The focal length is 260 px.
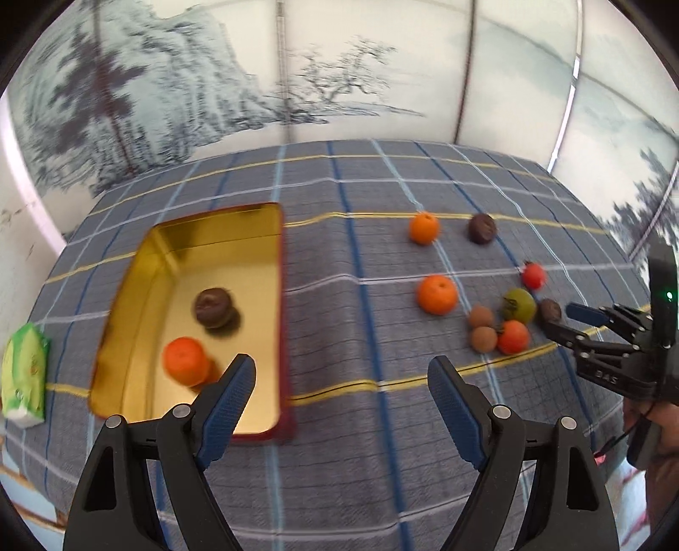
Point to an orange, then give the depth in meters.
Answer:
(185, 359), 0.173 meters

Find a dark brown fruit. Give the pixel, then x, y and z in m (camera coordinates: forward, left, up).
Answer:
(211,307), at (0.213, 0.116, -0.018)

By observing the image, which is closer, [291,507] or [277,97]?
[291,507]

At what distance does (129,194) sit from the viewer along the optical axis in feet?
1.427

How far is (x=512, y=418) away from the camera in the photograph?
0.062m

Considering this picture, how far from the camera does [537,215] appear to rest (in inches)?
14.56

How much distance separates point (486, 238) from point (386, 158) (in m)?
0.278

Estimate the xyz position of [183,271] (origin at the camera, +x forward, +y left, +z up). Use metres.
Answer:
(0.273, 0.189, 0.018)

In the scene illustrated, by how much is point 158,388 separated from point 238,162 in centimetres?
45.6

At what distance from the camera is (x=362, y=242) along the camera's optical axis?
0.303 meters

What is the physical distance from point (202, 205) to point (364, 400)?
379mm

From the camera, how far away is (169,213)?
1.187 ft

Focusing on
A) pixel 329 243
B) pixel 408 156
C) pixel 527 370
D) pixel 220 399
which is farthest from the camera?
pixel 408 156

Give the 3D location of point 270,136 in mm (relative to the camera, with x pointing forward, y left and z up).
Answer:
(608, 190, 412)

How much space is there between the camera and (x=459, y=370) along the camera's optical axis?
0.202 meters

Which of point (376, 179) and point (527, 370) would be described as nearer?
point (527, 370)

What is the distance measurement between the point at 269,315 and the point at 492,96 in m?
0.848

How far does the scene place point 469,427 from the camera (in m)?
0.066

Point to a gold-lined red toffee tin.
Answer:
(258,237)

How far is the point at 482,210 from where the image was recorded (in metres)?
0.358

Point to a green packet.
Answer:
(26,372)
